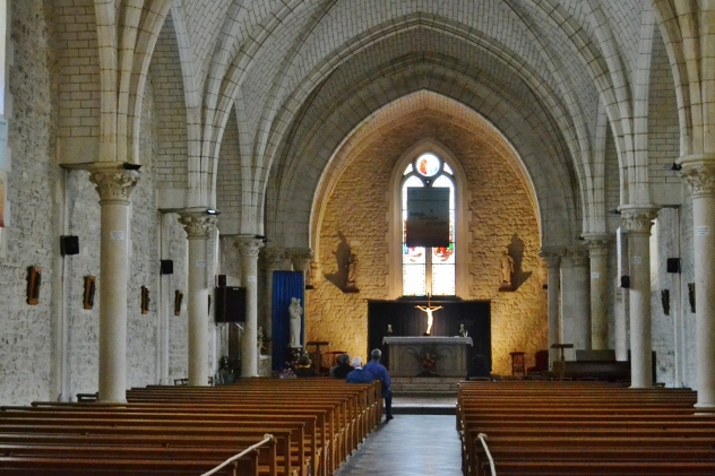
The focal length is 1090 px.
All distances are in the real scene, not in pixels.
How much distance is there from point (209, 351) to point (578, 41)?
10.9 m

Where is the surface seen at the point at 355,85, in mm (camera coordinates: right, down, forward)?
(-50, -4506, 32285)

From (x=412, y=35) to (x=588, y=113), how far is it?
663 centimetres

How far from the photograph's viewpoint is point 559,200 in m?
32.1

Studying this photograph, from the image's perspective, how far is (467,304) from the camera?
37.6 meters

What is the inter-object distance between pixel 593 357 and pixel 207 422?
16.9 metres

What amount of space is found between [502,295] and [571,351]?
713 centimetres

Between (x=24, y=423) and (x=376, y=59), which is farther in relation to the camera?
(x=376, y=59)

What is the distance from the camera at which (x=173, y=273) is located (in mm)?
23624

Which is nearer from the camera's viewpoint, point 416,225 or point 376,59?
point 376,59

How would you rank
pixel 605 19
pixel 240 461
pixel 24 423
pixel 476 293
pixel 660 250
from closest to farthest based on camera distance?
1. pixel 240 461
2. pixel 24 423
3. pixel 605 19
4. pixel 660 250
5. pixel 476 293

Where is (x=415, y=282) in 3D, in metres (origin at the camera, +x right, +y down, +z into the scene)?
(2.06, 1.56, 38.65)

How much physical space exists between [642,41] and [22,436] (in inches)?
556

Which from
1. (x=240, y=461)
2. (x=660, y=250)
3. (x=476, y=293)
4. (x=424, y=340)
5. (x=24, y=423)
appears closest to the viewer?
(x=240, y=461)

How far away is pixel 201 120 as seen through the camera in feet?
71.3

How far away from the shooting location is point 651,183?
70.1ft

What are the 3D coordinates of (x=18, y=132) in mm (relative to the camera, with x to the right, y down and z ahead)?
(-4889, -1518, 15730)

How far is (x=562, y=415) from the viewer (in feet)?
38.7

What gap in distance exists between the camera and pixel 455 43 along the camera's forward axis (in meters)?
31.1

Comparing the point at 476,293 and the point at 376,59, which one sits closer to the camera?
the point at 376,59

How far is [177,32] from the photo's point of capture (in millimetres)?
20087

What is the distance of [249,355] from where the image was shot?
26749 millimetres

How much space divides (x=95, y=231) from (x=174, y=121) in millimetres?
3598
